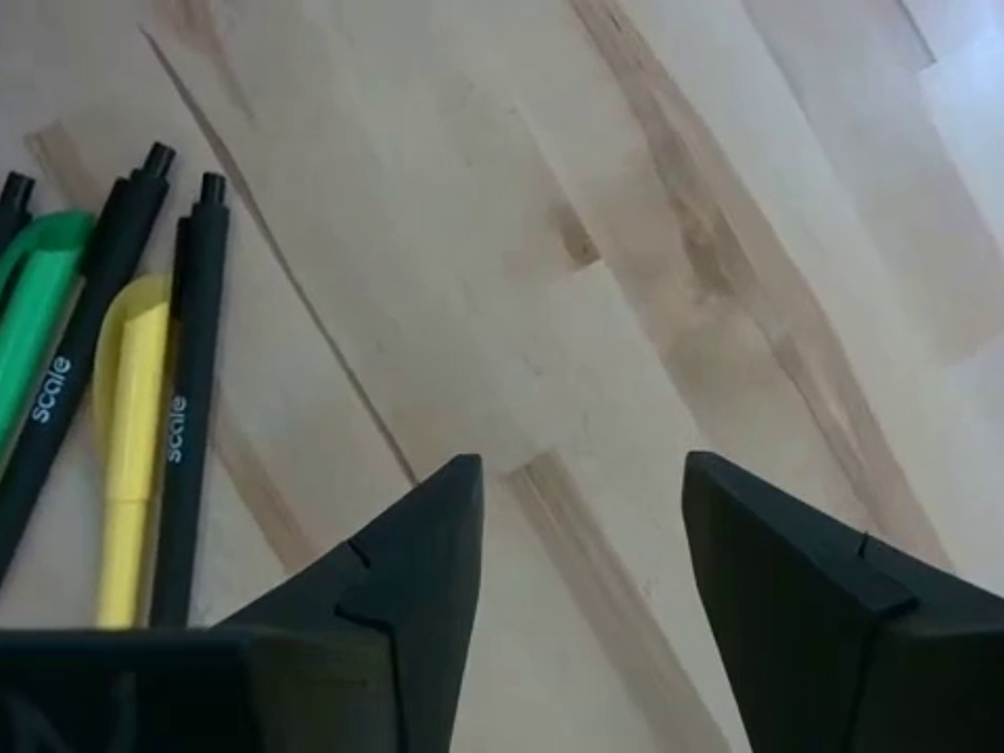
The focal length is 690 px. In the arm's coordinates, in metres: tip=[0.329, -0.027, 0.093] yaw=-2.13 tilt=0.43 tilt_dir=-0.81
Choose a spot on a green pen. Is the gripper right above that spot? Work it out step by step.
Green pen: at (47, 243)
Where the gripper would land: (530, 454)
Offset right in the picture ≈ -0.135 m
Offset up in the picture ≈ 0.057 m
Picture right, in the arm's axes = (cos(yaw), sin(yaw)) = (cos(-2.13), sin(-2.13)) = (-0.531, -0.848)
Picture up, in the arm's axes = (-sin(yaw), cos(yaw)) = (0.848, -0.531)
Move = offset right × picture right + offset up × picture up = -0.135 × (-0.531, -0.848) + 0.057 × (0.848, -0.531) = (0.120, 0.084) m
Target = tip + move = (0.329, -0.027) + (0.120, 0.084) = (0.449, 0.057) m
Length of the move = √(0.120² + 0.084²) = 0.146 m
Lined up (within 0.02 m)? 0.146 ≥ 0.02, so no
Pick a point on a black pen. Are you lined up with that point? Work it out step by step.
Black pen: at (122, 233)
Where the gripper would land: (530, 454)
Offset right in the picture ≈ -0.116 m
Offset up in the picture ≈ 0.062 m
Picture right, in the arm's axes = (cos(yaw), sin(yaw)) = (cos(-2.13), sin(-2.13)) = (-0.531, -0.848)
Picture up, in the arm's axes = (-sin(yaw), cos(yaw)) = (0.848, -0.531)
Move = offset right × picture right + offset up × picture up = -0.116 × (-0.531, -0.848) + 0.062 × (0.848, -0.531) = (0.114, 0.065) m
Target = tip + move = (0.329, -0.027) + (0.114, 0.065) = (0.443, 0.038) m
Length of the move = √(0.114² + 0.065²) = 0.131 m
Lined up (within 0.02 m)? 0.131 ≥ 0.02, so no
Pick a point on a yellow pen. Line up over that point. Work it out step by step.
Yellow pen: at (141, 323)
Where the gripper would land: (530, 454)
Offset right in the picture ≈ -0.110 m
Offset up in the picture ≈ 0.036 m
Picture right, in the arm's axes = (cos(yaw), sin(yaw)) = (cos(-2.13), sin(-2.13)) = (-0.531, -0.848)
Picture up, in the arm's axes = (-sin(yaw), cos(yaw)) = (0.848, -0.531)
Move = offset right × picture right + offset up × picture up = -0.110 × (-0.531, -0.848) + 0.036 × (0.848, -0.531) = (0.089, 0.074) m
Target = tip + move = (0.329, -0.027) + (0.089, 0.074) = (0.418, 0.047) m
Length of the move = √(0.089² + 0.074²) = 0.116 m
Lined up already (within 0.02 m)? 0.116 ≥ 0.02, so no
